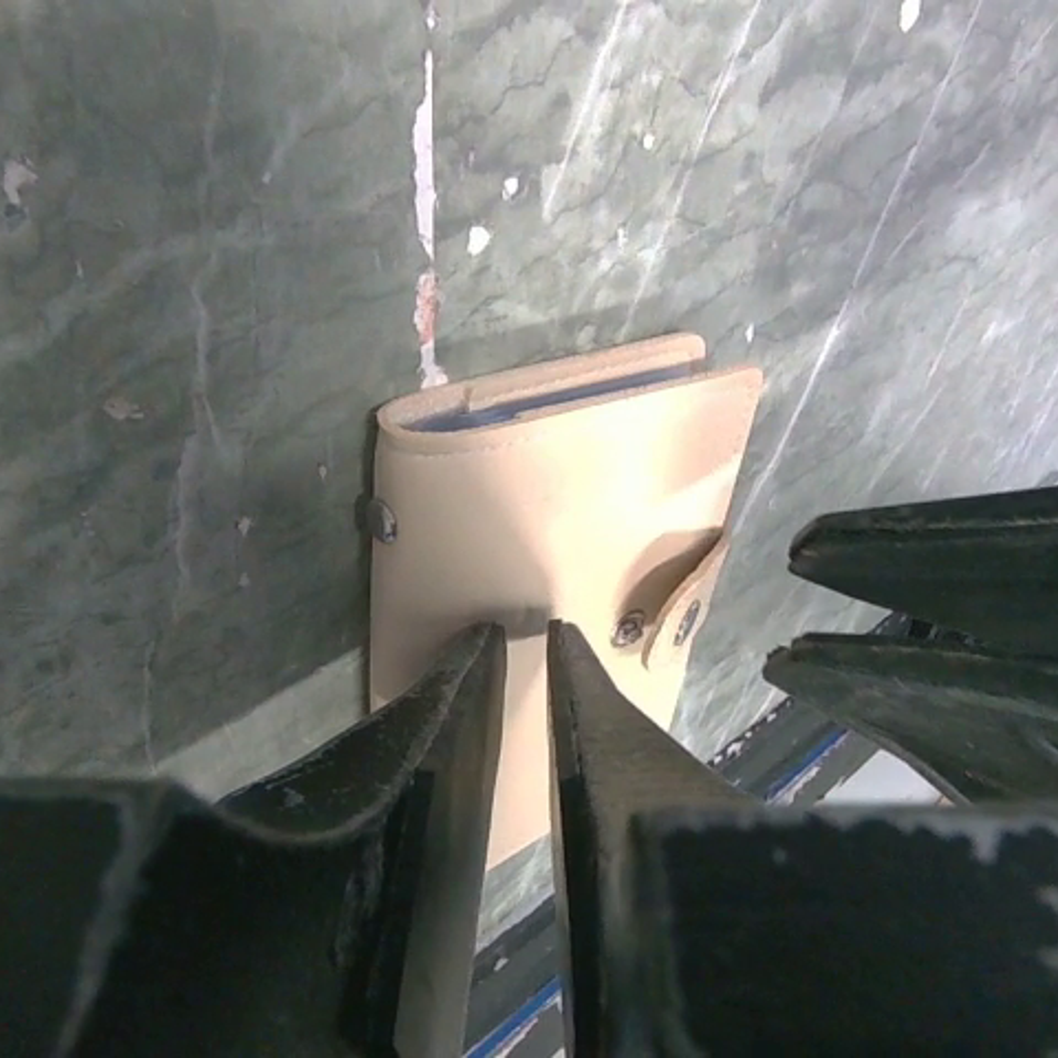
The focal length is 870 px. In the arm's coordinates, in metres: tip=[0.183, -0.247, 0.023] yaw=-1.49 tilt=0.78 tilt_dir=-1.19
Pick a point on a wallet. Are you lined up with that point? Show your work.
Wallet: pixel (558, 490)
Where the gripper would land if it went straight down: (541, 628)
Offset right in the picture: about 0.005 m
Offset up in the picture: about 0.028 m
Picture right, in the arm's axes = (cos(yaw), sin(yaw)) = (cos(-1.49), sin(-1.49)) = (0.081, -0.997)
Picture up, in the arm's axes = (-sin(yaw), cos(yaw)) = (0.997, 0.081)
Move = offset right * picture right + offset up * picture up = 0.005 * (0.081, -0.997) + 0.028 * (0.997, 0.081) = (0.028, -0.003) m
New position = tip + move = (0.183, -0.247) + (0.028, -0.003) = (0.211, -0.250) m
Distance to move = sqrt(0.028^2 + (-0.003)^2) = 0.028 m
Lined up (within 0.02 m)? 0.028 >= 0.02, so no
